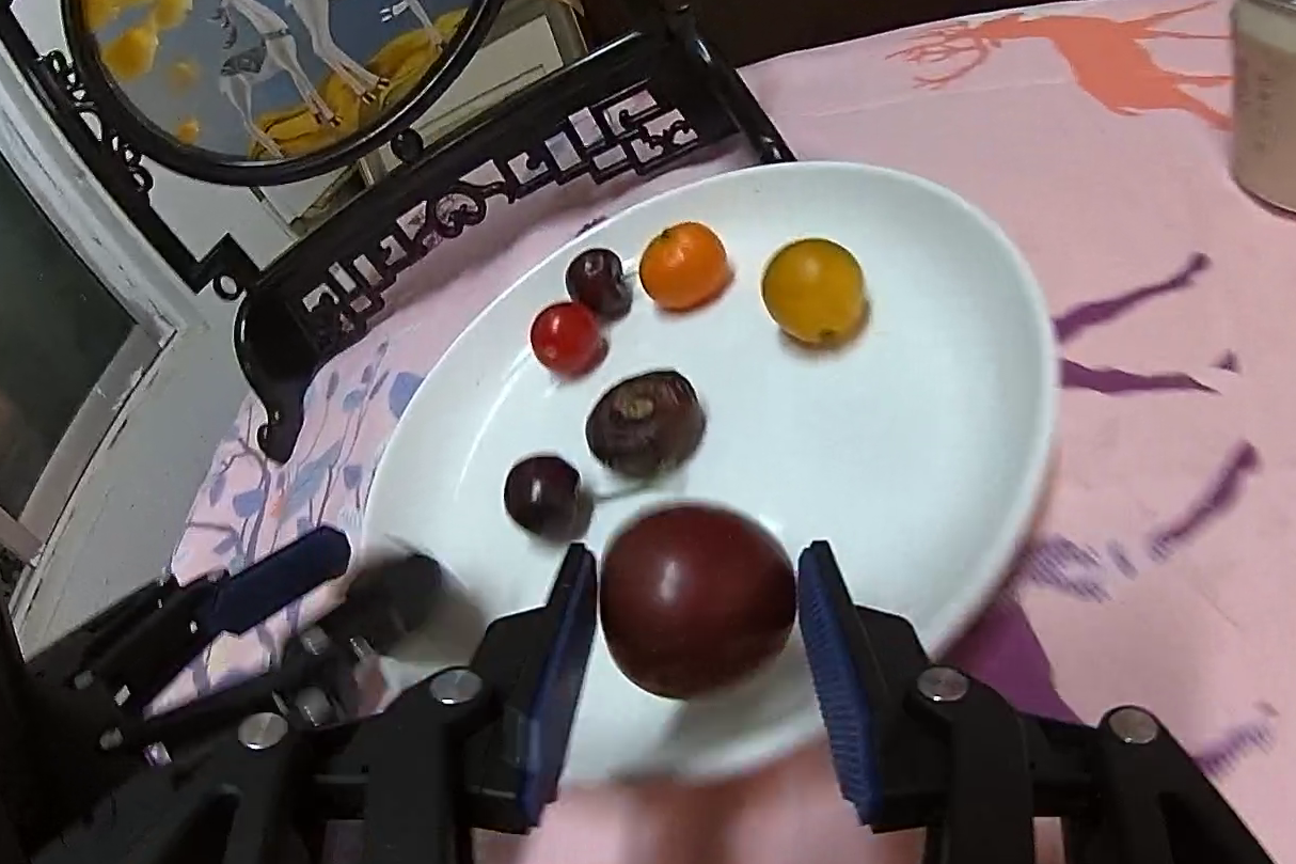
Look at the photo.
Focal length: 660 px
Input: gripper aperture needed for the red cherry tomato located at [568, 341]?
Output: 2.9 centimetres
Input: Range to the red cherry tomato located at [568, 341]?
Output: 26.9 centimetres
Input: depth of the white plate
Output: 19.2 centimetres
